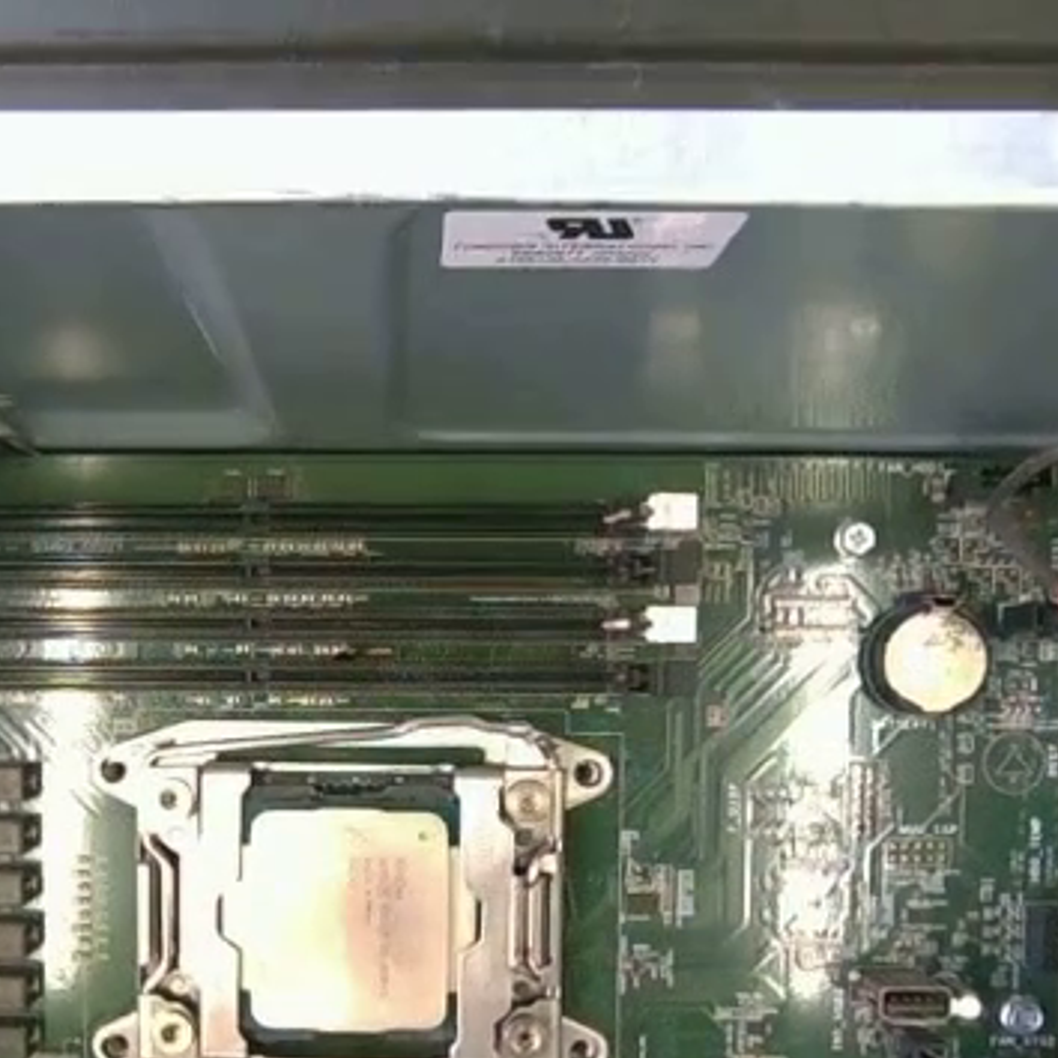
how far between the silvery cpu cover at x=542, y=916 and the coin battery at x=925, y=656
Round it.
9 cm
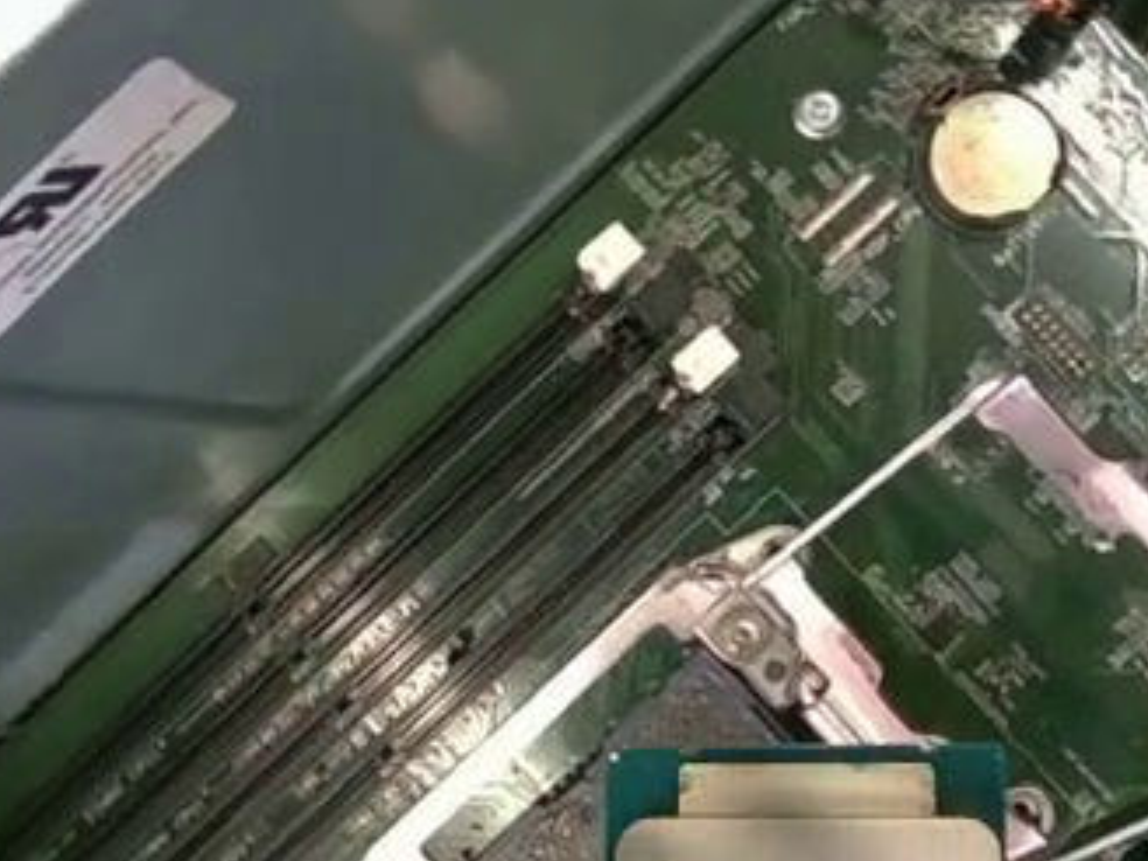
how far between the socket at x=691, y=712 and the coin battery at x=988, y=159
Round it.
10 cm
